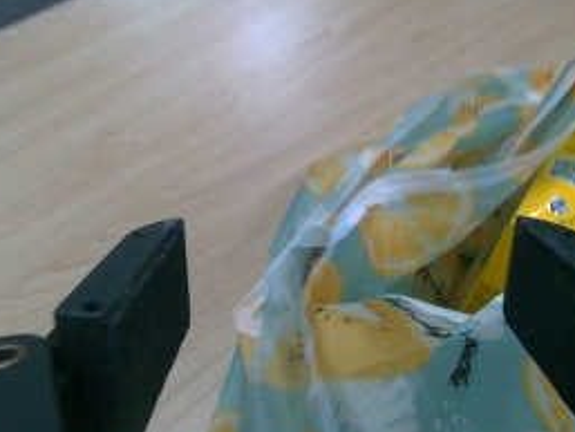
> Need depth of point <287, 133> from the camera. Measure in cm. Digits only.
31.5
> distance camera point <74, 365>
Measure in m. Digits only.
0.069
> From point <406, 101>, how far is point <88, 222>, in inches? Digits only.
8.4
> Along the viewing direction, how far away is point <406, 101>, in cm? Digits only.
32.4
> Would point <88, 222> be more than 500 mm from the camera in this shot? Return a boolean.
false
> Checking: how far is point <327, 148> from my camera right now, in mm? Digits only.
305
